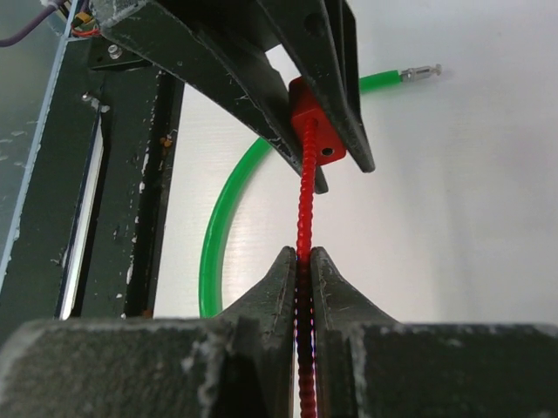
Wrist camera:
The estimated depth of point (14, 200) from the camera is 37.0 cm.
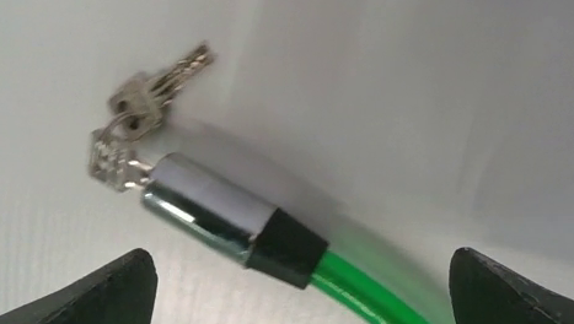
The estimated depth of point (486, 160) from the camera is 15.2 cm.
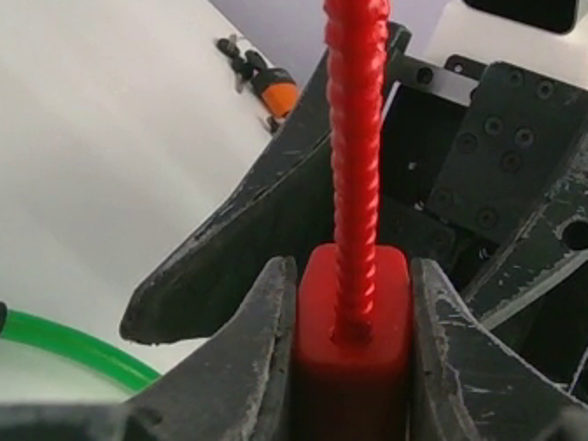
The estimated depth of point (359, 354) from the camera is 10.8 cm.
